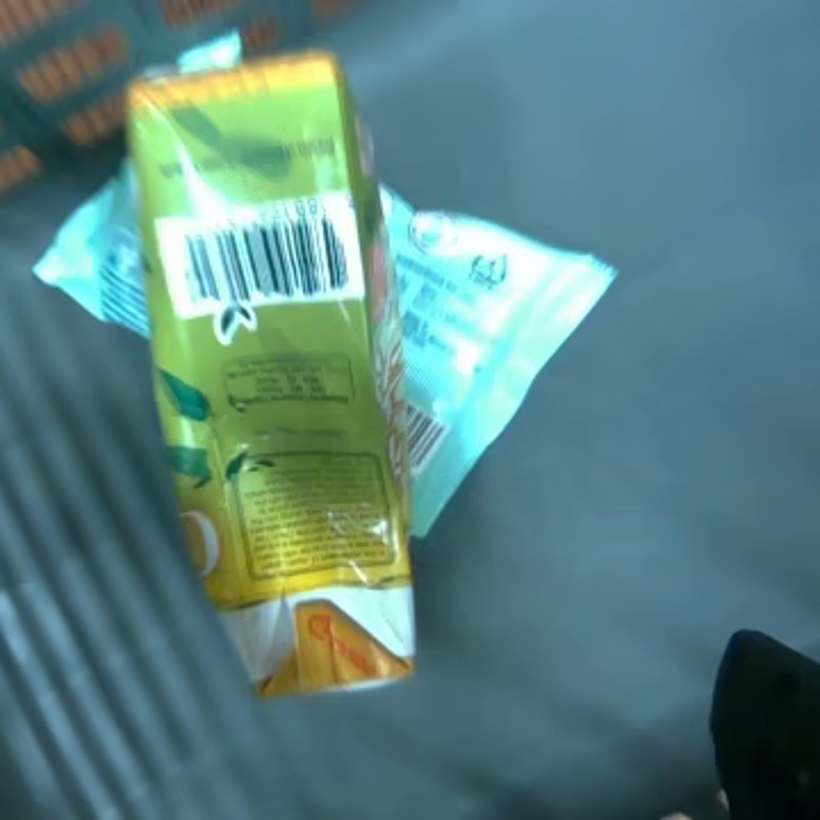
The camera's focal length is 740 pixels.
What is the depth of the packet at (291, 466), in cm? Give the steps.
True size: about 13.2 cm
Edge pixels: (241, 66), (320, 690)
Size in the image = sqrt((320 - 241)^2 + (690 - 66)^2) = 629 px
Depth = focal length * true size / size in the image = 740 * 13.2 / 629 = 15.5 cm
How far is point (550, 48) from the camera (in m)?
0.21
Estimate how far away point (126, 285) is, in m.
0.21
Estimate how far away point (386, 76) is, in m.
0.22
